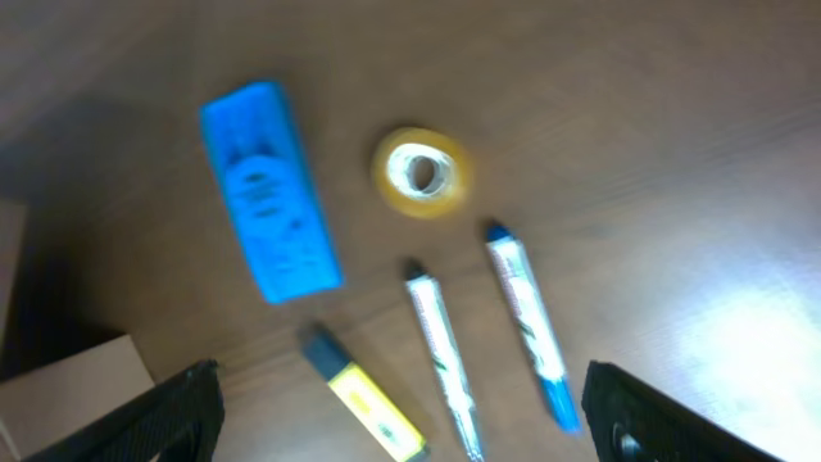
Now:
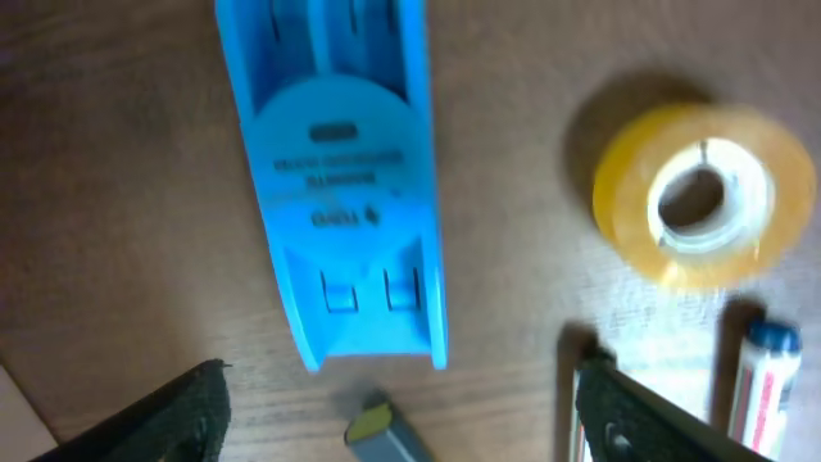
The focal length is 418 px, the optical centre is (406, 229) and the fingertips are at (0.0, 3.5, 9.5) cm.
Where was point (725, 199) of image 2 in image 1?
[435, 169]
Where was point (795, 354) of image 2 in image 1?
[509, 239]
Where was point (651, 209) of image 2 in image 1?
[394, 181]
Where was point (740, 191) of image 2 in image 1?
[437, 163]
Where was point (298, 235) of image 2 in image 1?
[250, 224]
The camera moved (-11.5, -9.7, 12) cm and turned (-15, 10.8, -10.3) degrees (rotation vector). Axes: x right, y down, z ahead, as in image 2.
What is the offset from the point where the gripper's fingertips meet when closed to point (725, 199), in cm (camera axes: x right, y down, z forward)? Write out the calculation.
Same point in image 1: (435, 169)
Lens distortion: small
Without the rotation = (435, 169) rotated by (15, -10.8, 10.3) degrees = (377, 50)
Disparity in x = 377 - 725 = -348 px
Pixels from centre = 377 - 406 = -29 px
Depth = (focal length * move right - pixels from centre * move ahead) / disparity = (418 * (-11.5) - (-29) * 12) / (-348) = (-4807 - (-348)) / (-348) = -4459 / (-348) = 12.8 cm
Right of the camera = (x - centre x) * depth / focal length = (725 - 406) * 12.8 / 418 = 9.8 cm
Down from the camera = (y - centre y) * depth / focal length = (199 - 229) * 12.8 / 418 = -0.9 cm
Offset = (right, down, depth) - fingertips = (9.8, -0.9, 12.8) - (0.0, 3.5, 9.5) = (9.8, -4.4, 3.3) cm
Would closing now pinch that exact spot? no
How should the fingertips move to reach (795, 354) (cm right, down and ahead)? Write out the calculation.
Same point in image 1: (509, 239)
Lens distortion: small
Without the rotation = (509, 239) rotated by (15, -10.8, 10.3) degrees = (436, 141)
Disparity in x = 436 - 795 = -359 px
Pixels from centre = 436 - 406 = 30 px
Depth = (focal length * move right - pixels from centre * move ahead) / disparity = (418 * (-11.5) - 30 * 12) / (-359) = (-4807 - 360) / (-359) = -5167 / (-359) = 14.4 cm
Right of the camera: about 13.6 cm
Down from the camera: about 4.4 cm
Offset = (right, down, depth) - fingertips = (13.6, 4.4, 14.4) - (0.0, 3.5, 9.5) = (13.6, 0.9, 4.9) cm
Would closing now pinch that exact spot? no
